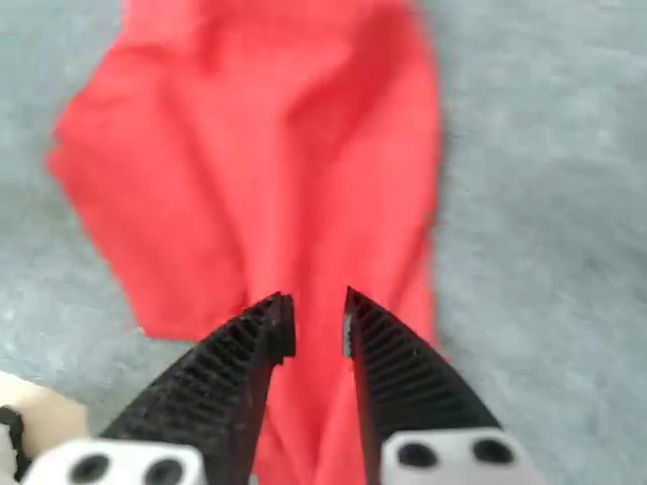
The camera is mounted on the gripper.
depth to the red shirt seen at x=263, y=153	0.232 meters.
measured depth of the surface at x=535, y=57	0.209 meters.
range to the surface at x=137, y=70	0.234 meters.
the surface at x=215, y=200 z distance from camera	0.239 meters.
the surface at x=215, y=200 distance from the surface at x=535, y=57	0.166 meters.
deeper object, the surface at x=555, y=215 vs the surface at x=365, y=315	The surface at x=555, y=215.
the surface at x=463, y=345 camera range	0.232 meters.
